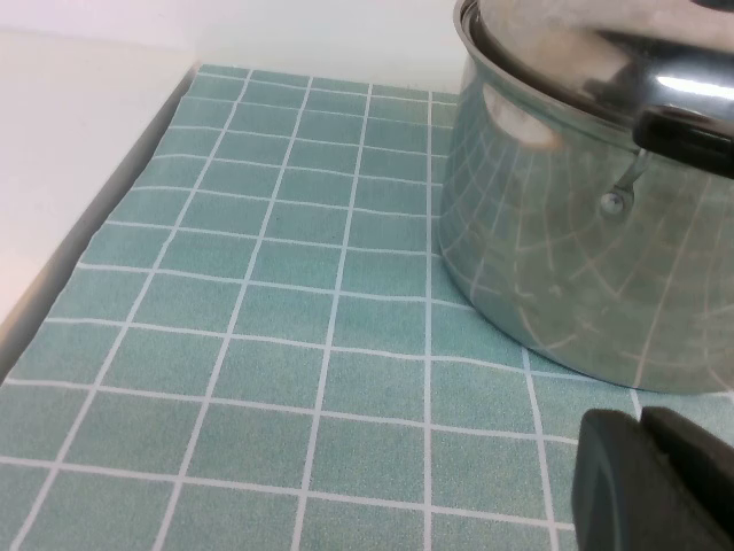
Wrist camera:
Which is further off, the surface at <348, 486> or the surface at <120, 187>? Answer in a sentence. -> Checking the surface at <348, 486> against the surface at <120, 187>, the farther from the camera turns out to be the surface at <120, 187>.
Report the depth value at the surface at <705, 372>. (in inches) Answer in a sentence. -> The depth of the surface at <705, 372> is 9.8 inches.
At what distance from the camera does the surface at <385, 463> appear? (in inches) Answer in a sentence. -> The distance between the camera and the surface at <385, 463> comes out to 9.0 inches.
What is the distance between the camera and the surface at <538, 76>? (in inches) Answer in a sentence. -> Measured from the camera, the surface at <538, 76> is 8.6 inches away.
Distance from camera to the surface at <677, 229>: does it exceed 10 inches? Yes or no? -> no
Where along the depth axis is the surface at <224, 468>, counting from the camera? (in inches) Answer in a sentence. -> The surface at <224, 468> has a depth from the camera of 8.7 inches.
